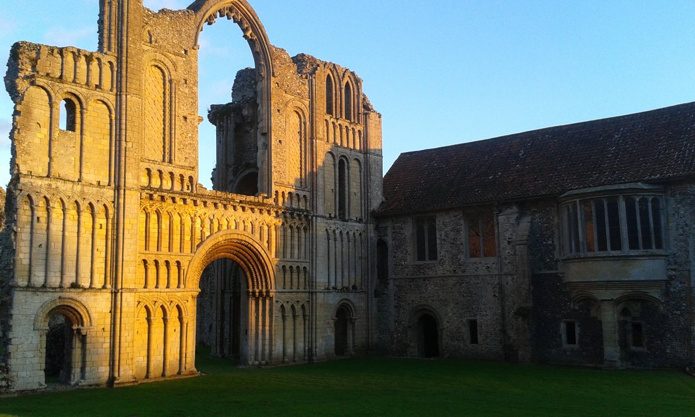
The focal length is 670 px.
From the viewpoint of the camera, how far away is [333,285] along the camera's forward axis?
97.1 feet

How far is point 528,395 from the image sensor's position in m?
18.6

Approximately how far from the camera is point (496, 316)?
2741cm

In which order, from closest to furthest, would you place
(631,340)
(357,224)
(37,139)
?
(37,139) < (631,340) < (357,224)

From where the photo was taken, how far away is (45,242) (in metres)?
19.7

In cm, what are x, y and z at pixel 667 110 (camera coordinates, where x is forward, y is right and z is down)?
(2689, 1292, -396)

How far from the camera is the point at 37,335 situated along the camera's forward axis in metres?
19.2

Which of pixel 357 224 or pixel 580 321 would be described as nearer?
pixel 580 321

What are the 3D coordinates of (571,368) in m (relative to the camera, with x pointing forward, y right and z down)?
(24.75, 8.32, 5.93)

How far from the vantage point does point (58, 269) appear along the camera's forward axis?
65.3ft

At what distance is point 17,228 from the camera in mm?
19109

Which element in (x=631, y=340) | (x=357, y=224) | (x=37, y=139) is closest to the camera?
(x=37, y=139)

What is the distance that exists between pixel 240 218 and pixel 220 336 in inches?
293

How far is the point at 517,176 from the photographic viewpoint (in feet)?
93.0

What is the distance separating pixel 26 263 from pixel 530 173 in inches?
763

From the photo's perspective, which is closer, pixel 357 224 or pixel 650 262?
pixel 650 262

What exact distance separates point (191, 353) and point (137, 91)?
9.22m

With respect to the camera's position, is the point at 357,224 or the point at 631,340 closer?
the point at 631,340

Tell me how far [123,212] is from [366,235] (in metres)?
13.0

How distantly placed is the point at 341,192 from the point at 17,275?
1553 centimetres

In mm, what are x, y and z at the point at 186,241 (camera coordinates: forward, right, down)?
(23609, -5699, 1181)

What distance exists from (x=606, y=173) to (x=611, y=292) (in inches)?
181

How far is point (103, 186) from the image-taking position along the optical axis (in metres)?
21.2
